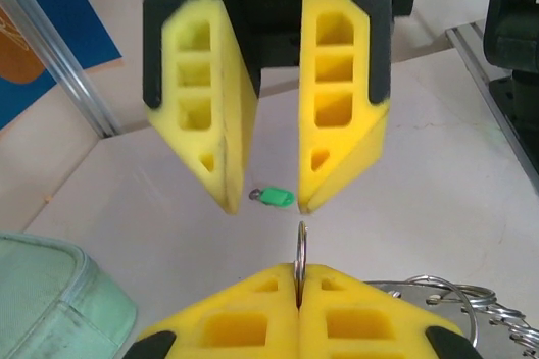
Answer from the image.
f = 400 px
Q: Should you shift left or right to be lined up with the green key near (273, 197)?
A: left
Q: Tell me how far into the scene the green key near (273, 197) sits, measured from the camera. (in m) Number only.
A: 0.482
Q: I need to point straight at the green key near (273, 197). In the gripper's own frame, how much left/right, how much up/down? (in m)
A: left by 0.030 / down by 0.200
